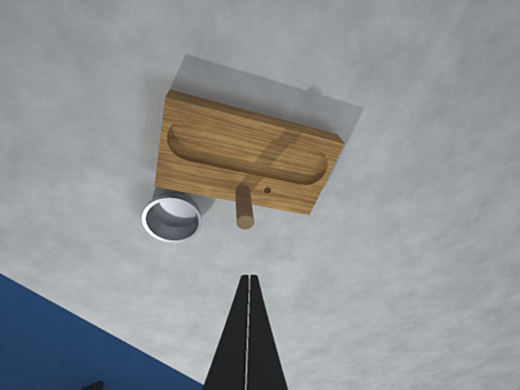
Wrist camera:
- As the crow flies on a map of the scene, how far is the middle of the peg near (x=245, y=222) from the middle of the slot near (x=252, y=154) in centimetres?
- 4.6 centimetres
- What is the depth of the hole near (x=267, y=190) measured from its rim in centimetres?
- 0.4 centimetres
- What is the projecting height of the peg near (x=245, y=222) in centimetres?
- 5.6 centimetres
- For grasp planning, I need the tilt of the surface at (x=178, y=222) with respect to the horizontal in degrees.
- 0 deg
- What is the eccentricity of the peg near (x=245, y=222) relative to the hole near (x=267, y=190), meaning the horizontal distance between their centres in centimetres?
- 2.8 centimetres
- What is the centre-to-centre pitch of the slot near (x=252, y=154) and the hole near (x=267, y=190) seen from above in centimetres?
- 4.9 centimetres
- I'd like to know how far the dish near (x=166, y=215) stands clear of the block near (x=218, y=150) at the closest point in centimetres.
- 1.2 centimetres
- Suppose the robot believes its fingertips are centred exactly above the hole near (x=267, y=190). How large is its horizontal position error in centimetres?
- 5.4 centimetres
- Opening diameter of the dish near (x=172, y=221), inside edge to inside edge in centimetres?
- 6.2 centimetres
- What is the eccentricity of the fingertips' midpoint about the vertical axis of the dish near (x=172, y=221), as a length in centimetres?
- 11.8 centimetres
